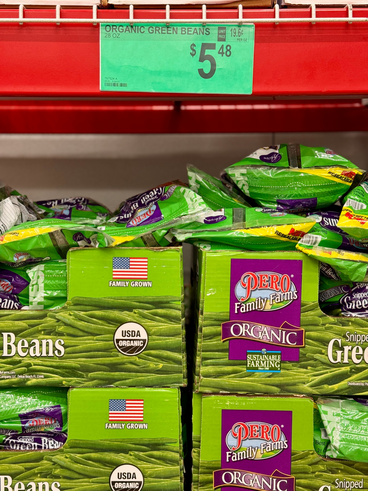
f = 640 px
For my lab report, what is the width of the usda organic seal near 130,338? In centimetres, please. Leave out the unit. 5.4
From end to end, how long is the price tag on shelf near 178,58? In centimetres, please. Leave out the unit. 22.5
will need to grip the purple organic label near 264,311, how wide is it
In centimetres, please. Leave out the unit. 11.2
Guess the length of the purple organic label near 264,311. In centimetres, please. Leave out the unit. 17.8
